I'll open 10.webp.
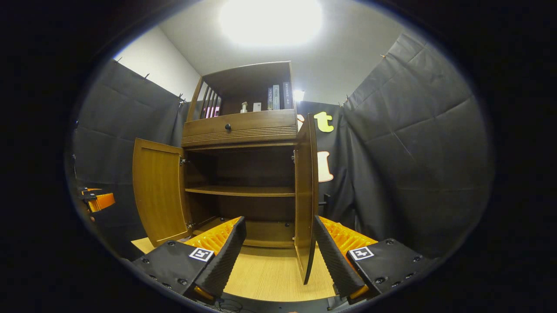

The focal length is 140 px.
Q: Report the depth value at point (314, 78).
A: 1.560 m
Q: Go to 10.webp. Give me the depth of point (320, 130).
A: 1.372 m
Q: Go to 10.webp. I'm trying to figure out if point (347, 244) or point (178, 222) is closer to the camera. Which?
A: point (347, 244)
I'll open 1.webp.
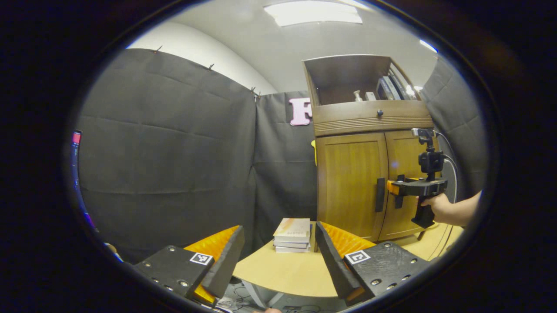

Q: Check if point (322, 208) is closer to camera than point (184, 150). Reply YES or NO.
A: YES
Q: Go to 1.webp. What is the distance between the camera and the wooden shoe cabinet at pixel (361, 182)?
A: 0.393 m
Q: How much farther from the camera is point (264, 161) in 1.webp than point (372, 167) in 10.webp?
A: 0.237 m
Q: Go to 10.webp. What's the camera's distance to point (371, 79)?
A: 0.725 m
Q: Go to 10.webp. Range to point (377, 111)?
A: 0.739 m
